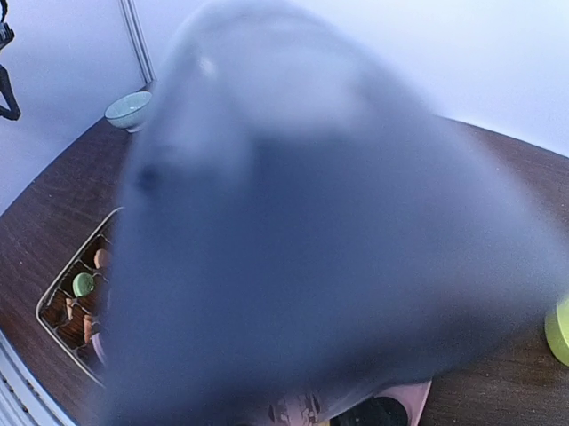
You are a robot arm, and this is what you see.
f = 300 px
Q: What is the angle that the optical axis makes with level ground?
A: about 49°
